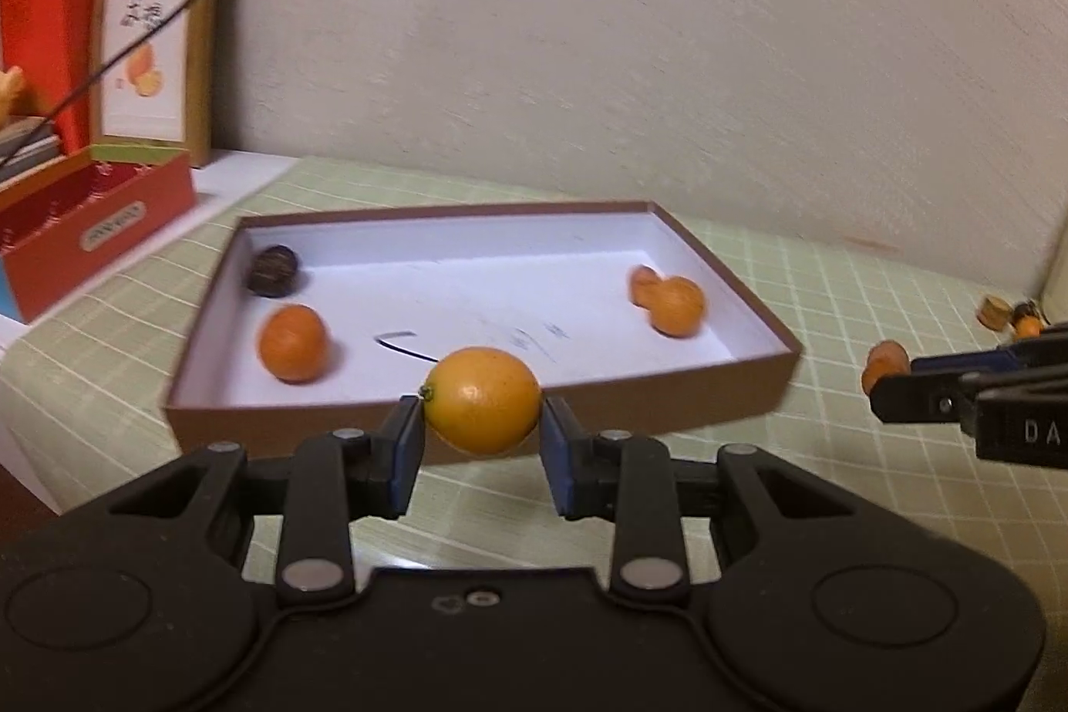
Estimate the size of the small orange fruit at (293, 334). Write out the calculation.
Actual span ≈ 4.2 cm
Edges: (293, 305), (293, 382)
Span in pixels = 382 - 305 = 77 px
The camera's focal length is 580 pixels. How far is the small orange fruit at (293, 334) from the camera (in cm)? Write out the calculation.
Depth = focal length · actual span / span in pixels = 580 · 4.2 / 77 = 31.6 cm
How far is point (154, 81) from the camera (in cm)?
61.2
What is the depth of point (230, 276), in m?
0.355
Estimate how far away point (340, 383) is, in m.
0.310
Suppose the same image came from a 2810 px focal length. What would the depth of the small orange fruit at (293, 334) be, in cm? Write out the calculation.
Depth = focal length · actual span / span in pixels = 2810 · 4.2 / 77 = 153.3 cm
